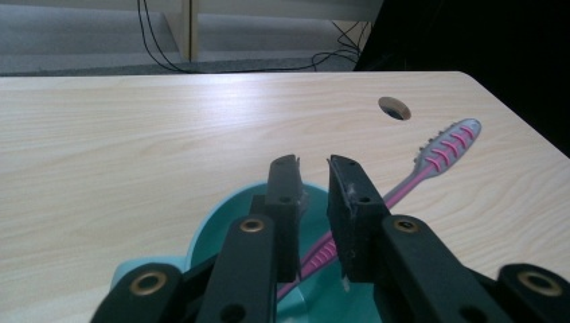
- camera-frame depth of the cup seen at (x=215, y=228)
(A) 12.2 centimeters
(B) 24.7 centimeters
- (A) 12.2 centimeters
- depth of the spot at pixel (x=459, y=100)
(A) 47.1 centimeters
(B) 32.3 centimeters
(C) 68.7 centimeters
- (A) 47.1 centimeters
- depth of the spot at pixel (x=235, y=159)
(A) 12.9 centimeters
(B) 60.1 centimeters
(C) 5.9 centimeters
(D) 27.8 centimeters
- (D) 27.8 centimeters
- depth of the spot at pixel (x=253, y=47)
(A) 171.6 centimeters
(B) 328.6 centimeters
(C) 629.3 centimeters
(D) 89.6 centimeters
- (A) 171.6 centimeters
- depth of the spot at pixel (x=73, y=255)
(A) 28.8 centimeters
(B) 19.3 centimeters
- (B) 19.3 centimeters
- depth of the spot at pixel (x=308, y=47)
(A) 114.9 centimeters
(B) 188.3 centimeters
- (B) 188.3 centimeters
